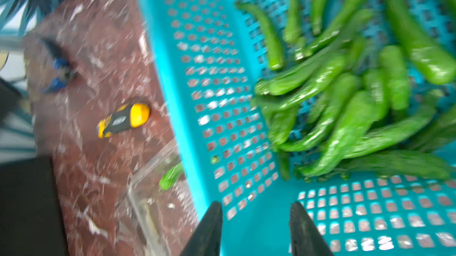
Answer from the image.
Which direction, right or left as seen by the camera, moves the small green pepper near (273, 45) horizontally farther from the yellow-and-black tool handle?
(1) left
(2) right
2
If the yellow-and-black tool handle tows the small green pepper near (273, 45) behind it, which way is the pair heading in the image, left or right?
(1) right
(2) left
2
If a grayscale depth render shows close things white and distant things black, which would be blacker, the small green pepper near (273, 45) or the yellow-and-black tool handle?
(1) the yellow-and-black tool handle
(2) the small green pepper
1
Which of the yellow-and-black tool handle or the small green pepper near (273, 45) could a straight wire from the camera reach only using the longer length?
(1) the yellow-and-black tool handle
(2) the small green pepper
1
